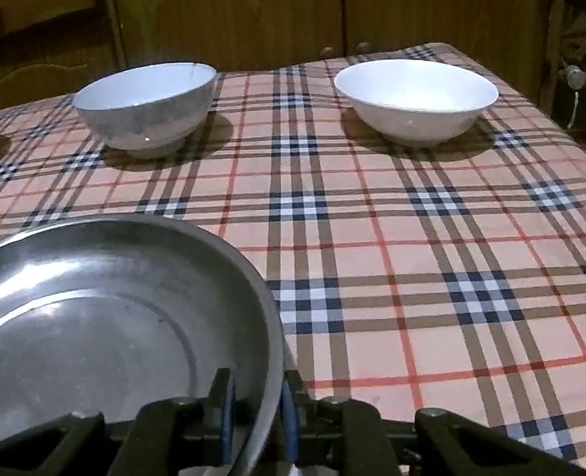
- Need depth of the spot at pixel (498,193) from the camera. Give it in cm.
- roughly 31.3 cm
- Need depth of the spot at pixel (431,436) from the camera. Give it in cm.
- roughly 7.7 cm
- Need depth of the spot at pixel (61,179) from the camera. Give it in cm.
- roughly 36.3 cm
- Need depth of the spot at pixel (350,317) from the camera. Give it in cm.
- roughly 22.4 cm
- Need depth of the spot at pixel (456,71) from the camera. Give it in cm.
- roughly 40.7 cm
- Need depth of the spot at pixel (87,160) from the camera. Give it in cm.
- roughly 38.7 cm
